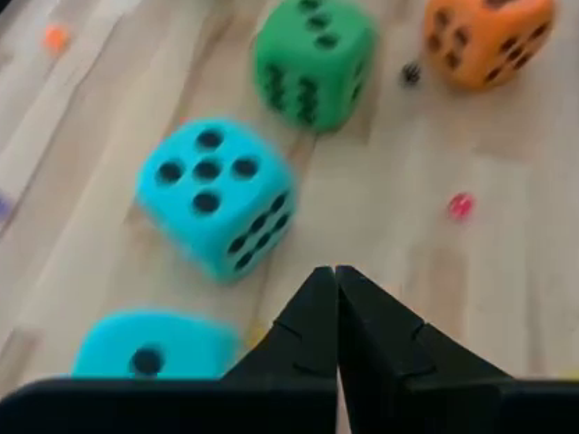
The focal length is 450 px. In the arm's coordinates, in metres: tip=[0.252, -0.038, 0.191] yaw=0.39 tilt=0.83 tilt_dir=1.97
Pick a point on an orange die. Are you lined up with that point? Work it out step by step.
Orange die: at (493, 4)
Going straight down, the gripper lands at: (316, 382)
Error right in the image ~ 0.143 m
Error up in the image ~ 0.267 m
Image right, in the arm's axes = (cos(yaw), sin(yaw)) = (cos(0.39), sin(0.39)) = (0.925, 0.380)
Image up, in the arm's axes = (-sin(yaw), cos(yaw)) = (-0.380, 0.925)
Move = error right * image right + error up * image up = 0.143 * (0.925, 0.380) + 0.267 * (-0.380, 0.925) = (0.031, 0.301) m
Target = tip + move = (0.252, -0.038) + (0.031, 0.301) = (0.283, 0.263) m
Distance to move = sqrt(0.031**2 + 0.301**2) = 0.303 m
Lined up (within 0.02 m)? 0.303 >= 0.02, so no
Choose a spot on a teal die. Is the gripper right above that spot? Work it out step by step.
Teal die: at (215, 191)
Going straight down, the gripper lands at: (316, 382)
Error right in the image ~ -0.061 m
Error up in the image ~ 0.101 m
Image right, in the arm's axes = (cos(yaw), sin(yaw)) = (cos(0.39), sin(0.39)) = (0.925, 0.380)
Image up, in the arm's axes = (-sin(yaw), cos(yaw)) = (-0.380, 0.925)
Move = error right * image right + error up * image up = -0.061 * (0.925, 0.380) + 0.101 * (-0.380, 0.925) = (-0.095, 0.070) m
Target = tip + move = (0.252, -0.038) + (-0.095, 0.070) = (0.157, 0.032) m
Distance to move = sqrt((-0.095)**2 + 0.070**2) = 0.118 m
Lined up (within 0.02 m)? 0.118 >= 0.02, so no
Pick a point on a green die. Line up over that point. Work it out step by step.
Green die: at (316, 39)
Going straight down, the gripper lands at: (316, 382)
Error right in the image ~ 0.004 m
Error up in the image ~ 0.230 m
Image right, in the arm's axes = (cos(yaw), sin(yaw)) = (cos(0.39), sin(0.39)) = (0.925, 0.380)
Image up, in the arm's axes = (-sin(yaw), cos(yaw)) = (-0.380, 0.925)
Move = error right * image right + error up * image up = 0.004 * (0.925, 0.380) + 0.230 * (-0.380, 0.925) = (-0.084, 0.214) m
Target = tip + move = (0.252, -0.038) + (-0.084, 0.214) = (0.168, 0.176) m
Distance to move = sqrt((-0.084)**2 + 0.214**2) = 0.230 m
Lined up already (within 0.02 m)? 0.230 >= 0.02, so no
